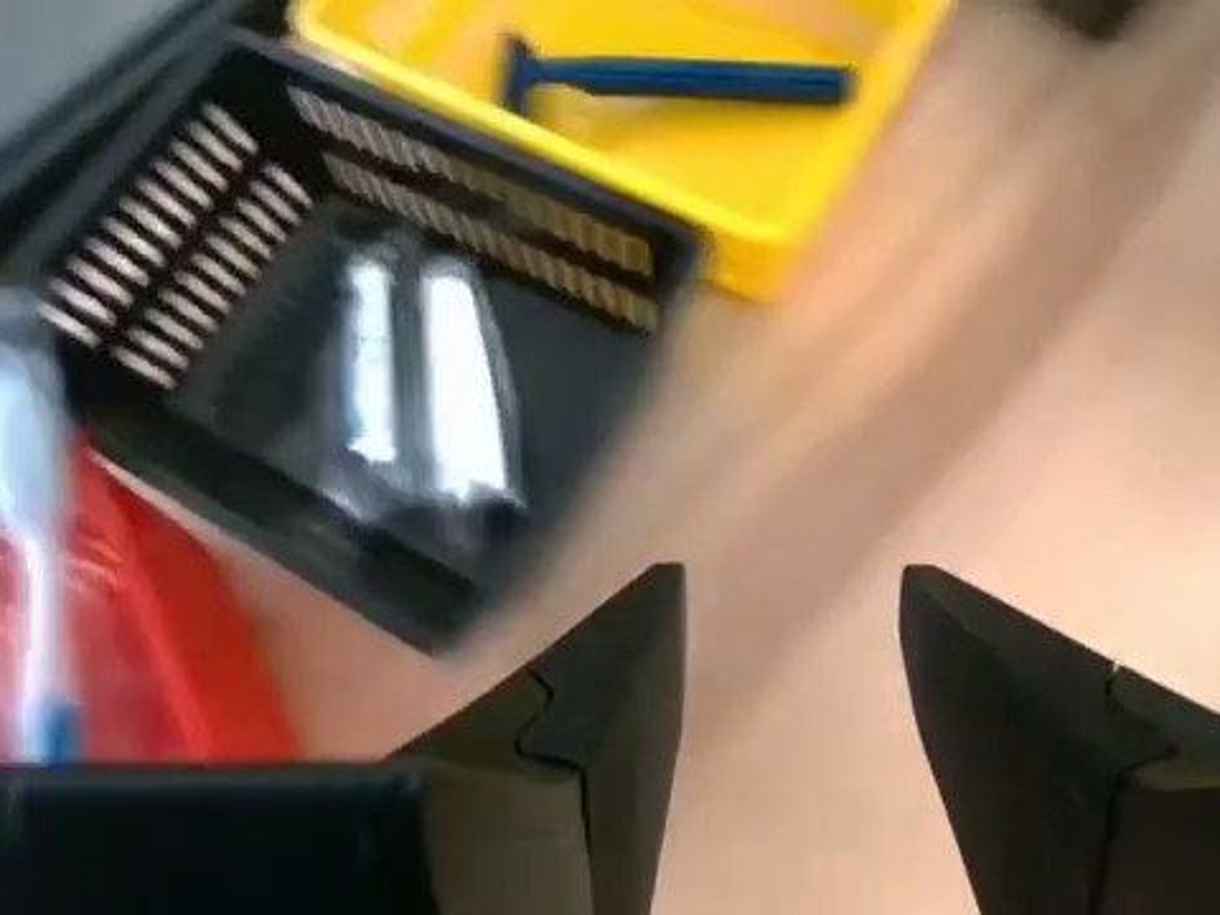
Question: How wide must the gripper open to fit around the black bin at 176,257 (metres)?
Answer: 0.11 metres.

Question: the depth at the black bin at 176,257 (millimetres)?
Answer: 230 millimetres.

